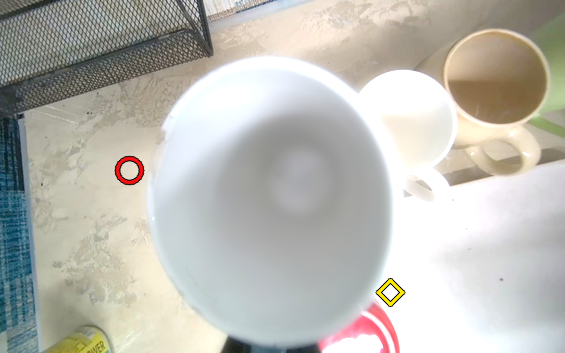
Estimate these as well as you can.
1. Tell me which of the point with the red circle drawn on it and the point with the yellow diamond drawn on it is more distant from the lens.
Between the point with the red circle drawn on it and the point with the yellow diamond drawn on it, the object deeper in the scene is the point with the red circle drawn on it.
